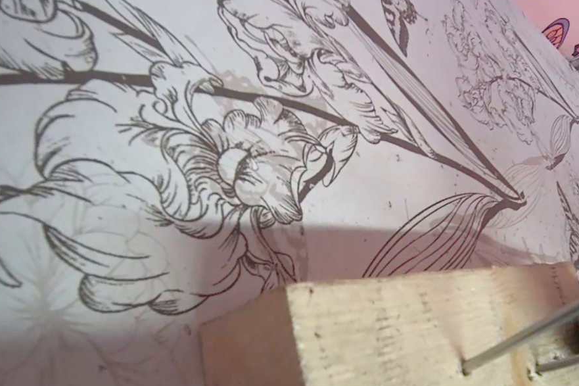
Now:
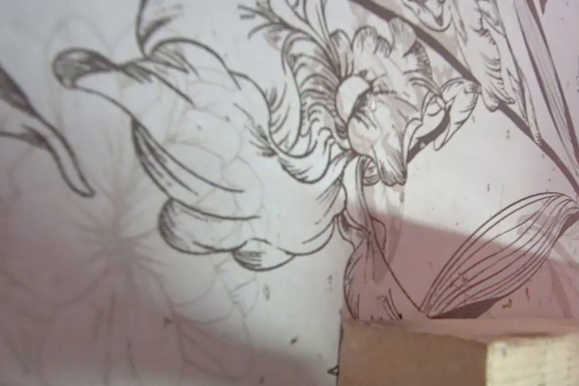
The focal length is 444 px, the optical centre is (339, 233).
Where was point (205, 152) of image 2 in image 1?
[109, 235]
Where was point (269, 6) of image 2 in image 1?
[142, 118]
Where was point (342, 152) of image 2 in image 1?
[234, 207]
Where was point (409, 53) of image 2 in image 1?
[279, 119]
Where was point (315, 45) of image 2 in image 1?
[189, 135]
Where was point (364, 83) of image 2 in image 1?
[242, 151]
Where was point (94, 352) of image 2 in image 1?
out of view
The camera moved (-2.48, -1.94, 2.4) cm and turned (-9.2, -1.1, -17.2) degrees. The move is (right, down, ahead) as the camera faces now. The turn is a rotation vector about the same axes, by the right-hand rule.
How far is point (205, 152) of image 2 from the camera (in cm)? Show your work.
Same point in image 1: (109, 235)
Lens distortion: small
Without the rotation = (109, 235) rotated by (9.2, 1.1, 17.2) degrees = (135, 96)
Parallax in x = 135 - 205 = -70 px
Pixels from centre = 135 - 339 = -204 px
Depth = (focal length · move right - pixels from centre · move ahead) / parallax = (444 · (-2.48) - (-204) · 2.4) / (-70) = (-1101.12 - (-489.6)) / (-70) = -611.52 / (-70) = 8.7 cm
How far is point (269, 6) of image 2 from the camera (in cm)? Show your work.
Same point in image 1: (142, 118)
Lens distortion: small, but non-square pixels can throw off triangulation
Estimated depth ≈ 9.9 cm
